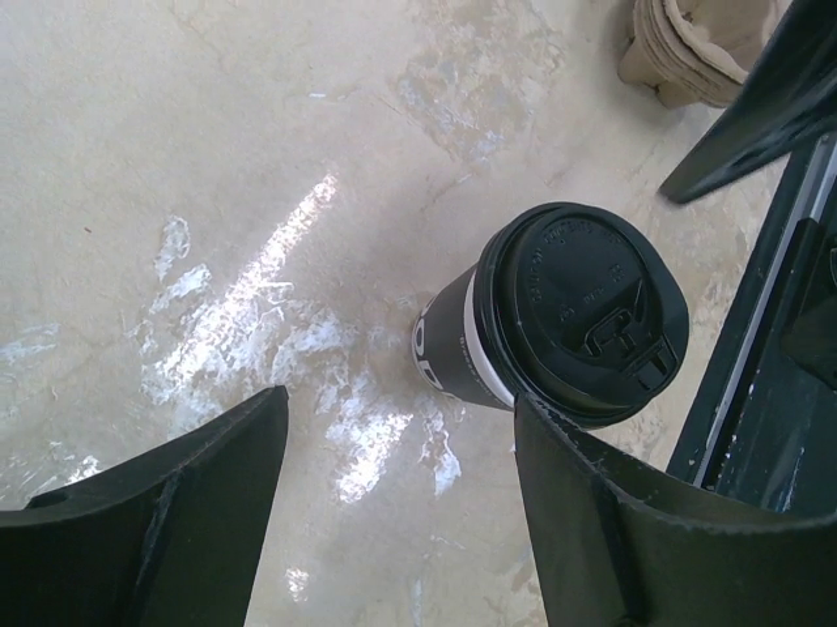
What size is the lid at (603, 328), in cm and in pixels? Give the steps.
Physical size ≈ 8.0 cm
Opposite edges: (521, 226), (656, 394)
Size in pixels = √((656 − 521)² + (394 − 226)²) = 216 px
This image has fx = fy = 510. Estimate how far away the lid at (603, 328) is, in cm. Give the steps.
Depth = focal length × physical size / size in pixels = 510 × 8.0 / 216 = 18.9 cm
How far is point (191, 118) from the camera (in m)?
0.265
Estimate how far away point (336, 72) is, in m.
0.299
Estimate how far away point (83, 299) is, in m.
0.235
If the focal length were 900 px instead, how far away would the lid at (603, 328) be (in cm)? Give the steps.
Depth = focal length × physical size / size in pixels = 900 × 8.0 / 216 = 33.3 cm
